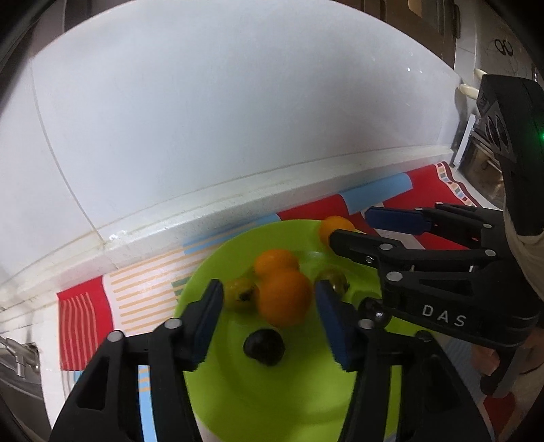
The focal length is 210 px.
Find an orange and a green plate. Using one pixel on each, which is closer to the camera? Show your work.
Orange: pixel (284, 300), depth ≈ 13.5 cm
Green plate: pixel (297, 399), depth ≈ 11.4 cm
Depths: 11.4 < 13.5
Closer: green plate
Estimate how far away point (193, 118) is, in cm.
13.9
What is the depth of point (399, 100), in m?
0.204
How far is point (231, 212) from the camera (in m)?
0.204
